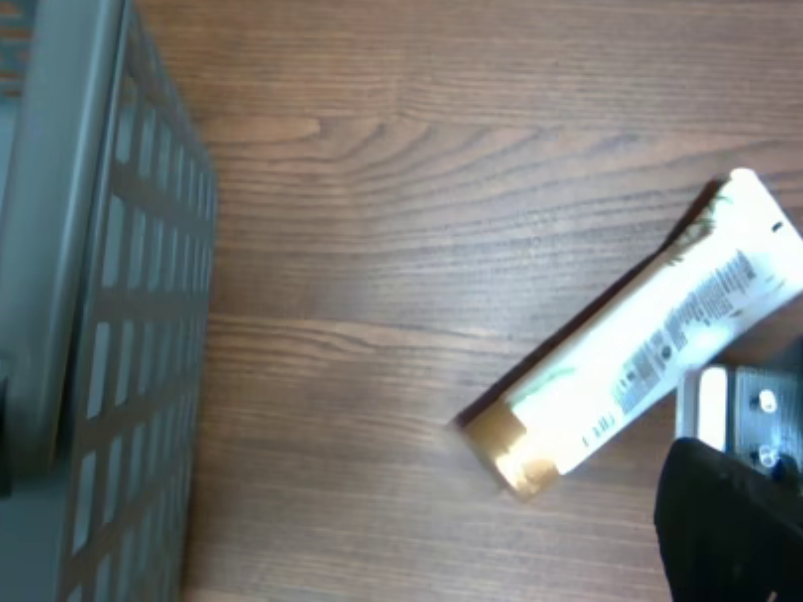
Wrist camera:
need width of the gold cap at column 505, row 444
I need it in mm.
Approximately 24 mm
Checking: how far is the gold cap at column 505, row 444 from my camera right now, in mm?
Approximately 317 mm
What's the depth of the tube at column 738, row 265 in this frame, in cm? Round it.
Approximately 31 cm
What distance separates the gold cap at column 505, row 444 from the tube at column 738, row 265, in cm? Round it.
Approximately 14 cm
